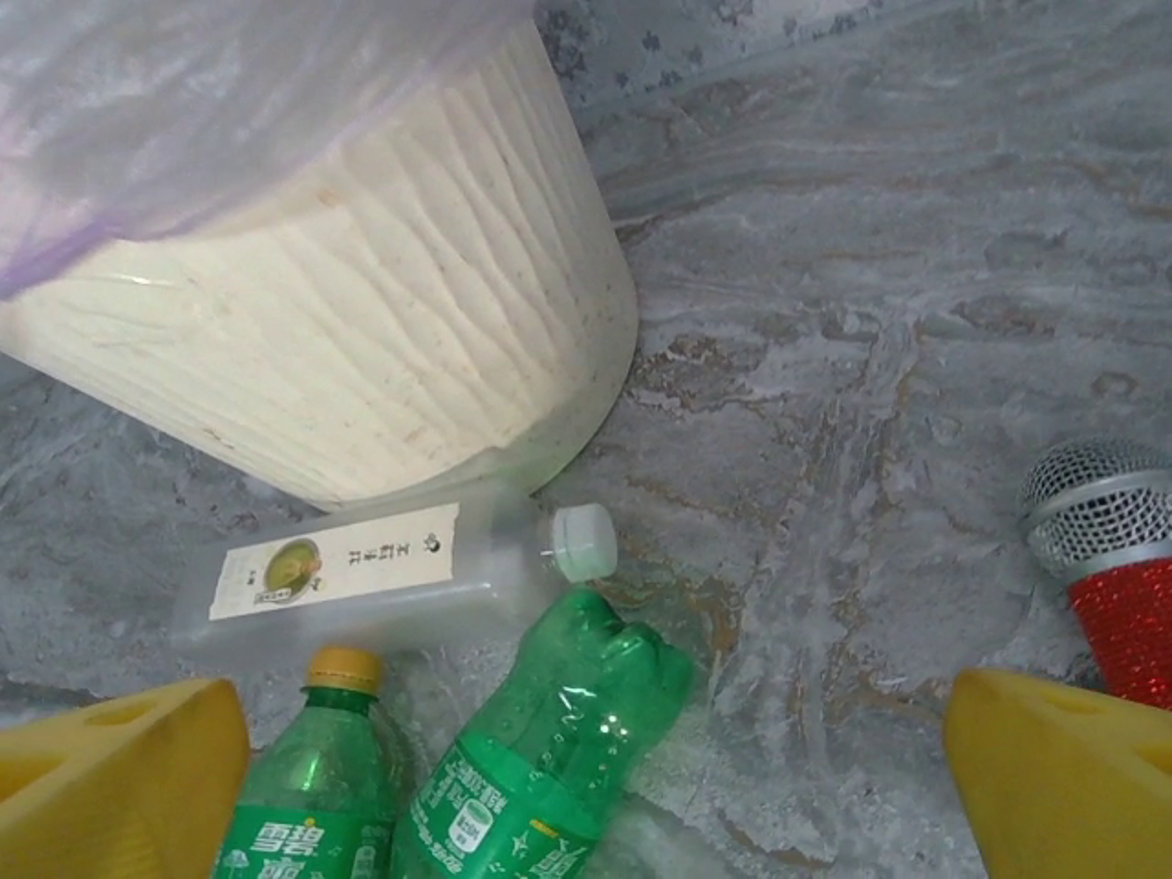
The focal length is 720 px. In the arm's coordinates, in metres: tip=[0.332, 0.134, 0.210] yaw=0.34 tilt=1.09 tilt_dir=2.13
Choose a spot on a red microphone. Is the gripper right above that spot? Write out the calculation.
Red microphone: at (1108, 586)
Where the gripper would land: (814, 838)
Error right in the image: about 0.102 m
Error up in the image: about 0.057 m
Image right, in the arm's axes = (cos(yaw), sin(yaw)) = (cos(0.34), sin(0.34)) = (0.943, 0.333)
Image up, in the arm's axes = (-sin(yaw), cos(yaw)) = (-0.333, 0.943)
Move = error right * image right + error up * image up = 0.102 * (0.943, 0.333) + 0.057 * (-0.333, 0.943) = (0.077, 0.088) m
New position = tip + move = (0.332, 0.134) + (0.077, 0.088) = (0.409, 0.222) m
Length of the move = sqrt(0.077^2 + 0.088^2) = 0.117 m
Lined up (within 0.02 m)? 0.117 >= 0.02, so no
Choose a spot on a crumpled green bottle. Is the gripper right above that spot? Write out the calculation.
Crumpled green bottle: at (550, 733)
Where the gripper would land: (814, 838)
Error right in the image: about -0.071 m
Error up in the image: about 0.030 m
Image right, in the arm's axes = (cos(yaw), sin(yaw)) = (cos(0.34), sin(0.34)) = (0.943, 0.333)
Image up, in the arm's axes = (-sin(yaw), cos(yaw)) = (-0.333, 0.943)
Move = error right * image right + error up * image up = -0.071 * (0.943, 0.333) + 0.030 * (-0.333, 0.943) = (-0.077, 0.005) m
New position = tip + move = (0.332, 0.134) + (-0.077, 0.005) = (0.255, 0.139) m
Length of the move = sqrt((-0.077)^2 + 0.005^2) = 0.077 m
Lined up (within 0.02 m)? 0.077 >= 0.02, so no
